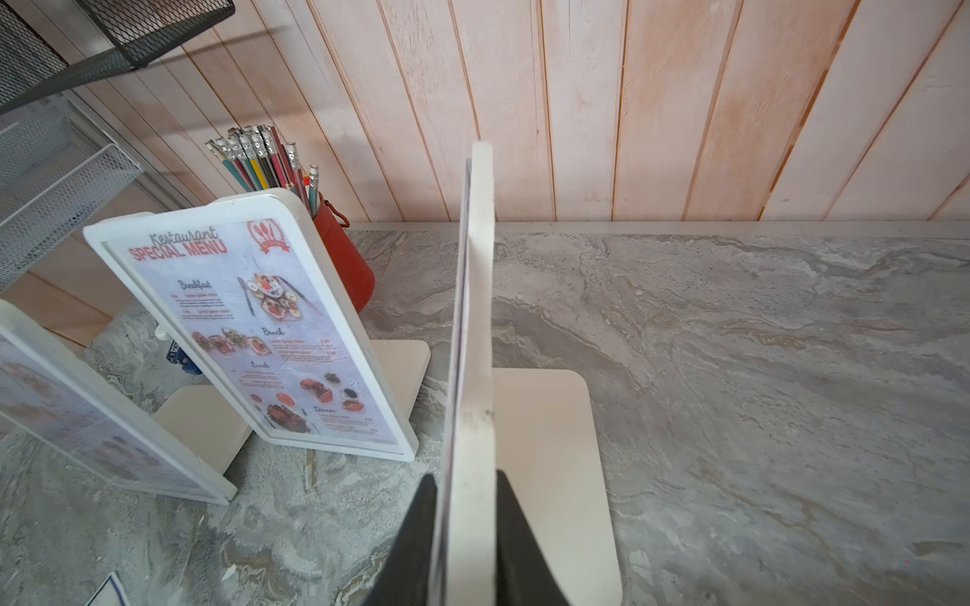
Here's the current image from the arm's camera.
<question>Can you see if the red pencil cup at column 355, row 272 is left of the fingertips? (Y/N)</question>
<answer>Y</answer>
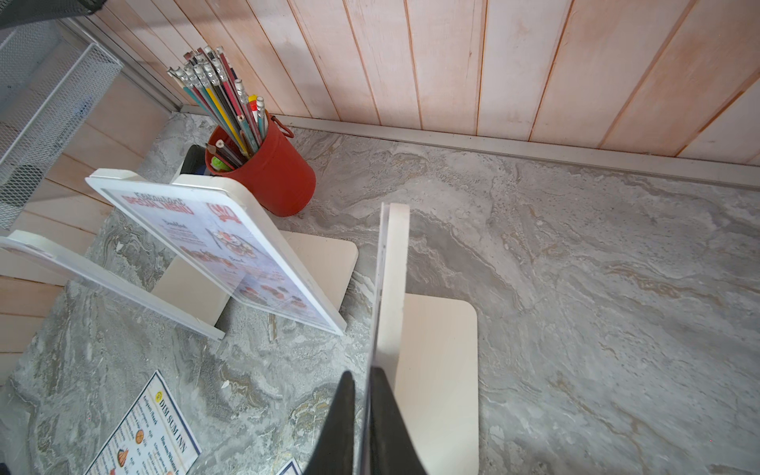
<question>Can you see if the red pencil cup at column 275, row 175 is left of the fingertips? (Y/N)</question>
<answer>Y</answer>
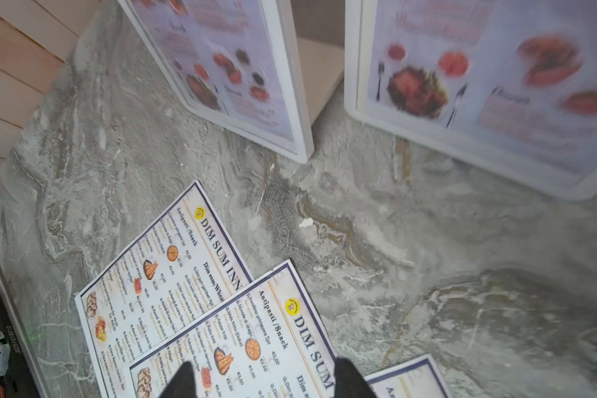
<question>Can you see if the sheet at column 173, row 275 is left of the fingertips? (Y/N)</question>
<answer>Y</answer>
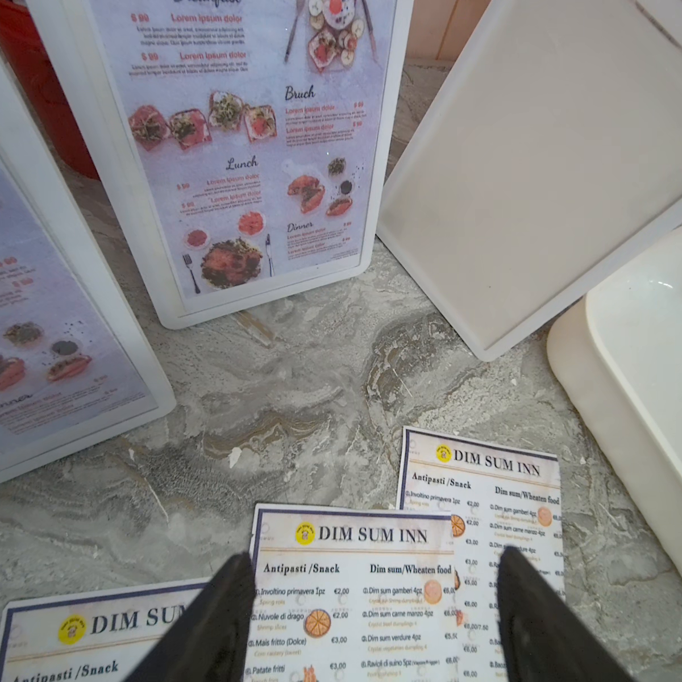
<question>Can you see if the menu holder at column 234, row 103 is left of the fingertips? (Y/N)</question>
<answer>Y</answer>
